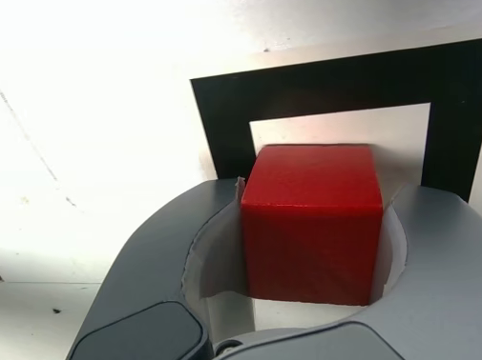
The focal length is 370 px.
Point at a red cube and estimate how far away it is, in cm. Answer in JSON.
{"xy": [310, 199], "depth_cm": 10.6}
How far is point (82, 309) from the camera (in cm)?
24.3
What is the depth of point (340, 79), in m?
0.12
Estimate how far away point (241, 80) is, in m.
0.13
